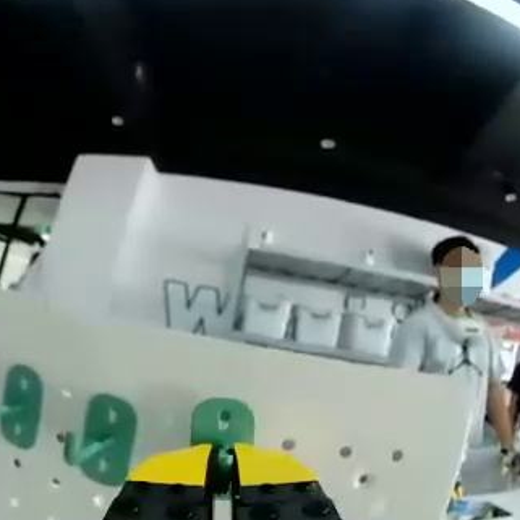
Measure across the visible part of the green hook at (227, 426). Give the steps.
Actual size ~ 2.4 cm
Endpoints: (191, 426), (253, 426)
Apparent size = 253 - 191 = 62 px
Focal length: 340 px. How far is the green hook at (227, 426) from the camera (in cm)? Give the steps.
Depth = focal length * actual size / apparent size = 340 * 2.4 / 62 = 13.2 cm
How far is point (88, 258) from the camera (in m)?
2.56
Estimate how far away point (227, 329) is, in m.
2.53
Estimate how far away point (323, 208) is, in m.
2.73
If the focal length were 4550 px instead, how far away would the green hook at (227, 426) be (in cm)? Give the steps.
Depth = focal length * actual size / apparent size = 4550 * 2.4 / 62 = 176.1 cm
